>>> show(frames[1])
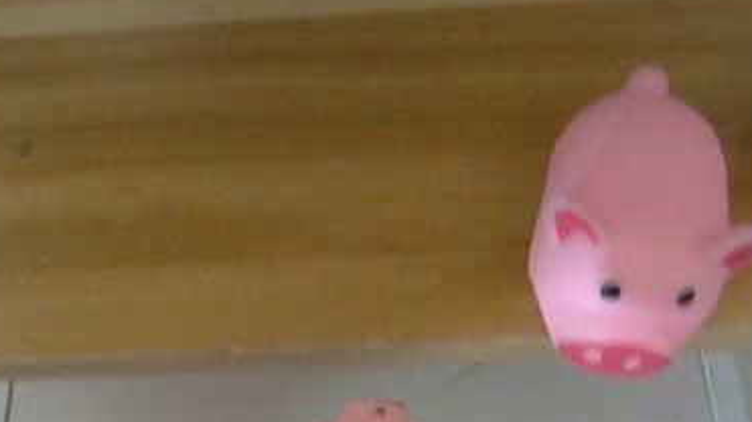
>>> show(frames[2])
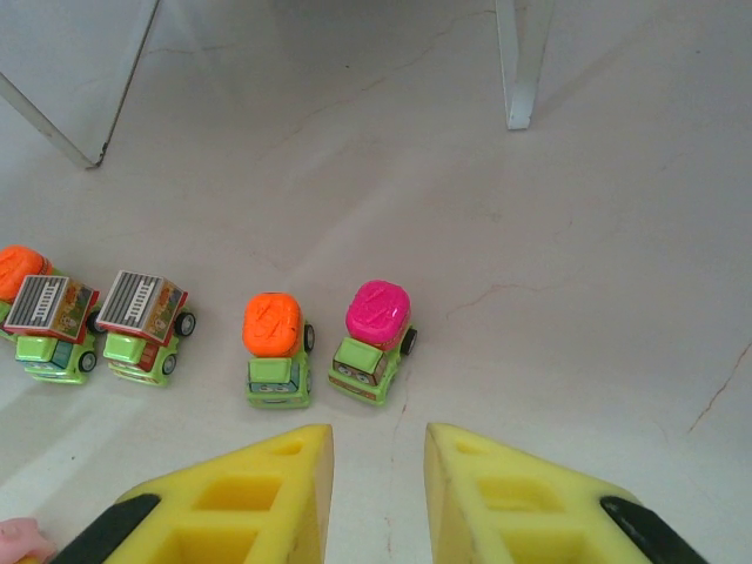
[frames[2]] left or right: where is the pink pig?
left
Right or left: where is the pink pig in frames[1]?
right
